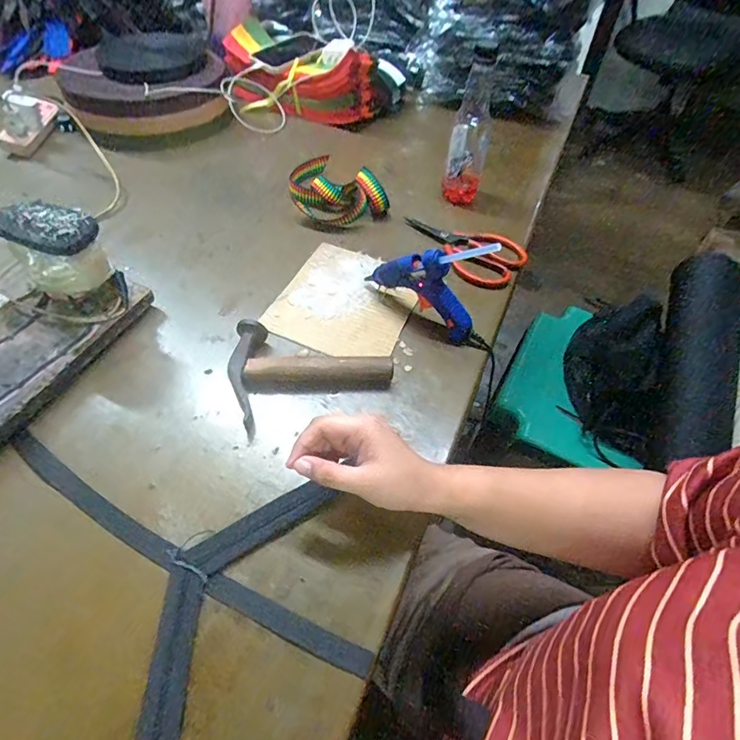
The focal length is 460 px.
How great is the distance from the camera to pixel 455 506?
1.180 feet

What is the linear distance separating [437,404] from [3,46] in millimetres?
1014

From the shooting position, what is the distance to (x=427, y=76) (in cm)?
84.5

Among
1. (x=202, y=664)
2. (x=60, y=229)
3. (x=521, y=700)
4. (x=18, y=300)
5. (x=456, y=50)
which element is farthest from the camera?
(x=456, y=50)

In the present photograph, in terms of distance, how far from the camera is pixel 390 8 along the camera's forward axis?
791mm

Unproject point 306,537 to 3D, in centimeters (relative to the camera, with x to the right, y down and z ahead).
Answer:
(-5.3, 14.1, 38.2)

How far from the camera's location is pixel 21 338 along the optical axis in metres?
0.459

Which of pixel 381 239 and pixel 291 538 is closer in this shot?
pixel 291 538

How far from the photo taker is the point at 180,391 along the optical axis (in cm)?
47.1

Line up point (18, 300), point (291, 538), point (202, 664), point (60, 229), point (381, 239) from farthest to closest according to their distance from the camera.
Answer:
point (381, 239) → point (18, 300) → point (60, 229) → point (291, 538) → point (202, 664)

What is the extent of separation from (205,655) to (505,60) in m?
0.918

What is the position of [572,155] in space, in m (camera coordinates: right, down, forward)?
(0.246, -0.260, 0.554)

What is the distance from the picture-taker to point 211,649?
335mm

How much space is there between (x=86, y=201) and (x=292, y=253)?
310 millimetres

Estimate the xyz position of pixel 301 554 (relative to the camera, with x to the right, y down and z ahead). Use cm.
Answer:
(-5.7, 15.2, 37.6)

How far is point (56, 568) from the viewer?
1.193 ft

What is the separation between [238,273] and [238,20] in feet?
1.742

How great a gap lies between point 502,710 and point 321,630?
0.136 m

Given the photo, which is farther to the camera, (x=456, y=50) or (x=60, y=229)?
(x=456, y=50)

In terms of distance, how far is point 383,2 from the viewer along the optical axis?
31.05 inches

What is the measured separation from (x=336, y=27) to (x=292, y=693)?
1.006m

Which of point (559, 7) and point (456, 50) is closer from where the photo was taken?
point (559, 7)

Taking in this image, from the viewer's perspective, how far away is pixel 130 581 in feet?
1.181
